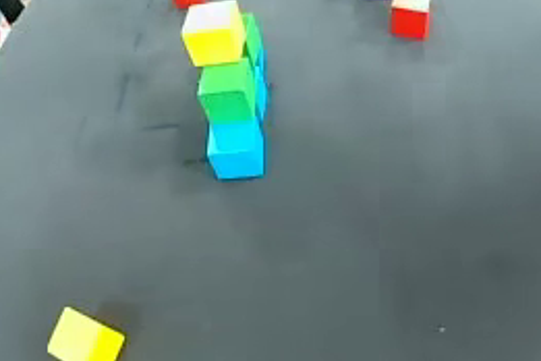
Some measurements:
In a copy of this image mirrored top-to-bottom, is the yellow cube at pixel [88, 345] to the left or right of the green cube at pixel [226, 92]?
Left.

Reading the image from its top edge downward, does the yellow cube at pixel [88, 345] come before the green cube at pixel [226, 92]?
No.

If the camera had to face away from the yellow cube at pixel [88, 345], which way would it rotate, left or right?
Right.

